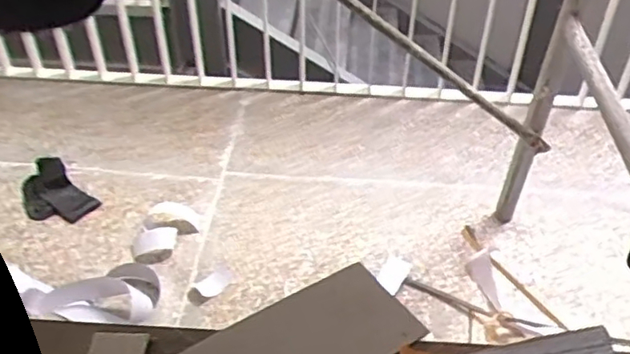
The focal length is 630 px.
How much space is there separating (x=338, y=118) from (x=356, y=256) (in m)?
0.47

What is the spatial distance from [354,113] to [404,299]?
607mm

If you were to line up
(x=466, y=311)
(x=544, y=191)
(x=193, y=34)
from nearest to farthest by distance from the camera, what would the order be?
(x=466, y=311), (x=544, y=191), (x=193, y=34)

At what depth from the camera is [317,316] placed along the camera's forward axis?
24.69 inches

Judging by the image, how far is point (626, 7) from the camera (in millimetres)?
1550

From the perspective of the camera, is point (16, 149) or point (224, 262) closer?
point (224, 262)

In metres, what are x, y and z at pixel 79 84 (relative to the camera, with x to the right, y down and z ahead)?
(-0.682, -0.269, 1.830)

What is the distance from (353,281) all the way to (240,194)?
85.6cm

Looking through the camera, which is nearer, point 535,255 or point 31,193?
point 535,255

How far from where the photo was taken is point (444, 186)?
147.5 cm

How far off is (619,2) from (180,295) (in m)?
1.24

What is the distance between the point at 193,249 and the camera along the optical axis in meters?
1.35

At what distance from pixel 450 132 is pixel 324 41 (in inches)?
48.22

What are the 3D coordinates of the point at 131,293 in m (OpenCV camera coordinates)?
(-0.355, 0.225, 1.217)

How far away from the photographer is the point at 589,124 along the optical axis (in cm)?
166.1

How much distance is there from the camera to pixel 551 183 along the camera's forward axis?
4.818ft

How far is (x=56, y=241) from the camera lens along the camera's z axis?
1.38 metres

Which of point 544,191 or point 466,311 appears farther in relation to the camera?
point 544,191

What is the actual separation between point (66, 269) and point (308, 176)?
579 millimetres

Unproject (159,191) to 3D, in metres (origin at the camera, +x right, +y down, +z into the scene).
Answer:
(-0.370, 0.035, 1.498)

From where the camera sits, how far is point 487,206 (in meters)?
1.44

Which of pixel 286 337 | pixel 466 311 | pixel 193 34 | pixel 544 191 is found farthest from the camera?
pixel 193 34

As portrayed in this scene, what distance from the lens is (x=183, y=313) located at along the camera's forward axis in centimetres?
122.8
